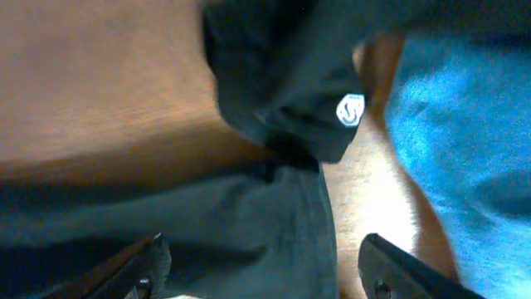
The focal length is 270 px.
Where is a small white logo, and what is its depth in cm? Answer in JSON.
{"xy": [349, 111], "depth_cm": 15.9}
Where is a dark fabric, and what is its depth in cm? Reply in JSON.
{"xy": [244, 223], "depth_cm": 19.6}
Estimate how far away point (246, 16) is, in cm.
15.1
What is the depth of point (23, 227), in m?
0.23
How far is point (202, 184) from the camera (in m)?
0.20
